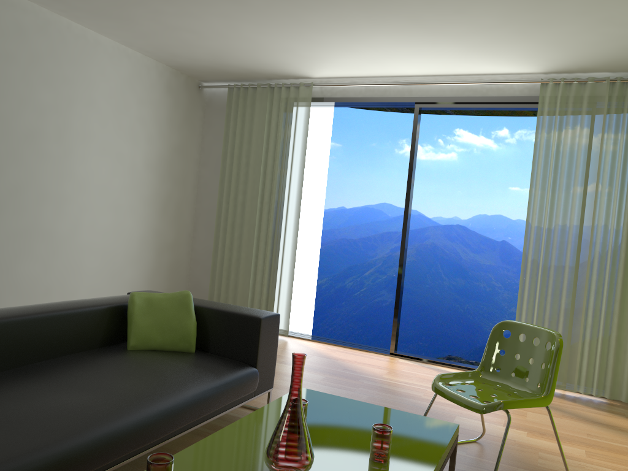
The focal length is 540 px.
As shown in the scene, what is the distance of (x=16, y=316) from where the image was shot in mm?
2558

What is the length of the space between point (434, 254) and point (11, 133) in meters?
8.61

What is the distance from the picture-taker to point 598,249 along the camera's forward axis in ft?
14.4

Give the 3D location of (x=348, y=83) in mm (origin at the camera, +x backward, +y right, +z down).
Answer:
(-5291, 337, -1477)

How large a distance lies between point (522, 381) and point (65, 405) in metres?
2.21

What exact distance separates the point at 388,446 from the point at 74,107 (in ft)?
12.7

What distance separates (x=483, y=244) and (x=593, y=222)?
6.55 meters

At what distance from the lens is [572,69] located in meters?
4.40

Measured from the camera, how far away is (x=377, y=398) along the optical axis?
152 inches

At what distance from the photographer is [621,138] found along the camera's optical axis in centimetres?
436

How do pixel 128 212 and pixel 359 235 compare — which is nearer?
pixel 128 212

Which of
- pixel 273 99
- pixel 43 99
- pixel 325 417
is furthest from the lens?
pixel 273 99

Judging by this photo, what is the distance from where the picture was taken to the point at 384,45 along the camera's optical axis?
4260 millimetres

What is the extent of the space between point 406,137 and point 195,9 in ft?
26.0

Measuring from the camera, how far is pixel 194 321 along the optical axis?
125 inches

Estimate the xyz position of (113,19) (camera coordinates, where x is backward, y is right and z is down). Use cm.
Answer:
(-428, -158, -170)

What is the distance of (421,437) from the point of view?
2252 mm

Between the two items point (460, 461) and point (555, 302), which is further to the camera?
point (555, 302)

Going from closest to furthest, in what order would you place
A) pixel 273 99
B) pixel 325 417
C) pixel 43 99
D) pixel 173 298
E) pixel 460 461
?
pixel 325 417 → pixel 460 461 → pixel 173 298 → pixel 43 99 → pixel 273 99

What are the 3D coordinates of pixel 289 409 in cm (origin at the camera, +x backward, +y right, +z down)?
(-179, -8, 57)

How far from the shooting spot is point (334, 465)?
6.27 feet

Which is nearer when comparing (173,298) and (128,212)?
(173,298)

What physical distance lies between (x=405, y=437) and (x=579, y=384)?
114 inches
